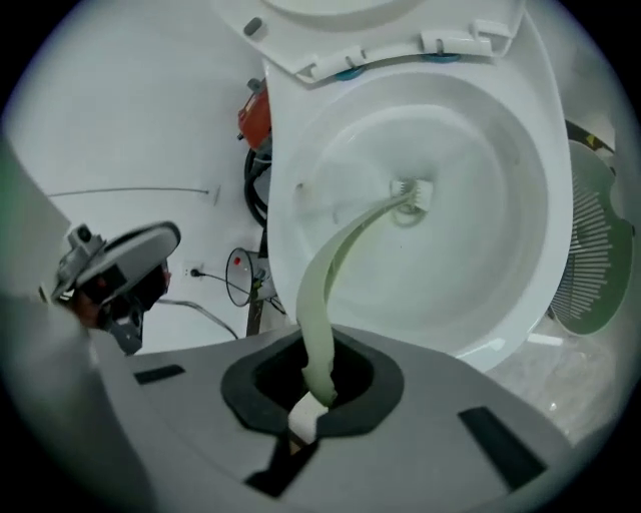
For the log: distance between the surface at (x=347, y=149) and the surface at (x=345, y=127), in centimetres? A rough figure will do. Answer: roughly 4cm
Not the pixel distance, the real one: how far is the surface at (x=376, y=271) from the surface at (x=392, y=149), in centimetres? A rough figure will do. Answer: roughly 24cm
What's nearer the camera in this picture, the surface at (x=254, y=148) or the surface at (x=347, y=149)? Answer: the surface at (x=347, y=149)
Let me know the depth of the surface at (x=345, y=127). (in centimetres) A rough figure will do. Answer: roughly 23cm
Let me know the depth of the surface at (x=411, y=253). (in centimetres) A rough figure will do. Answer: roughly 24cm
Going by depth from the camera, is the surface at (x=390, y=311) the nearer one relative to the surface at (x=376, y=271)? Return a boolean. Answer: true
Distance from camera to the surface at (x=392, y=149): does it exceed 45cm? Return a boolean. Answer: false
